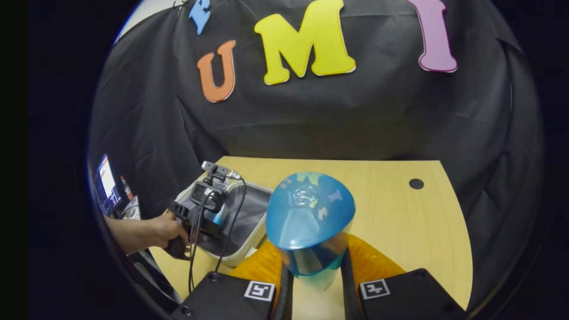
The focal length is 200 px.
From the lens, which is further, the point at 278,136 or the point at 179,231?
the point at 278,136

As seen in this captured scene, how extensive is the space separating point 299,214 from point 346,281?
5.3cm

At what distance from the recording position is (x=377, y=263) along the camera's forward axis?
0.283 feet

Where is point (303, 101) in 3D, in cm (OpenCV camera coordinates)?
(6.8, -25.5, 72.4)

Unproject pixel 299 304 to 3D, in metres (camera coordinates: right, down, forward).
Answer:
(0.016, 0.353, 0.313)

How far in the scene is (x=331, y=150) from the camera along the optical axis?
0.808 meters

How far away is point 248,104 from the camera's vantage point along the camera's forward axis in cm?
86.0

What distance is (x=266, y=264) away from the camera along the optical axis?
0.099 meters

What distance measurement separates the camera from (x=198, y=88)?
3.133 feet

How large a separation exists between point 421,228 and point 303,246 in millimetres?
499

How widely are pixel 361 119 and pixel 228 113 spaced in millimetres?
625

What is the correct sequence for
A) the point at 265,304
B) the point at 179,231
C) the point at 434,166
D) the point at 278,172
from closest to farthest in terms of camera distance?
1. the point at 265,304
2. the point at 179,231
3. the point at 434,166
4. the point at 278,172

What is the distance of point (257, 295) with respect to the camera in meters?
0.068

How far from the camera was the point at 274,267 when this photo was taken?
96 mm

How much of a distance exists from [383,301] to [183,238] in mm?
414

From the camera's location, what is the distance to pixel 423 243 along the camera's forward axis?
34.8 centimetres

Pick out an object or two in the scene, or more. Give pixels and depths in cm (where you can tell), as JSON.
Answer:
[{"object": "blue-capped bottle", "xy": [308, 214], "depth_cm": 7.5}, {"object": "suitcase", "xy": [253, 233], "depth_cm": 47.3}, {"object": "wooden table", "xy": [399, 221], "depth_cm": 44.2}, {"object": "lit screen", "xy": [107, 177]}]

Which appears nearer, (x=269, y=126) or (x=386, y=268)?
(x=386, y=268)
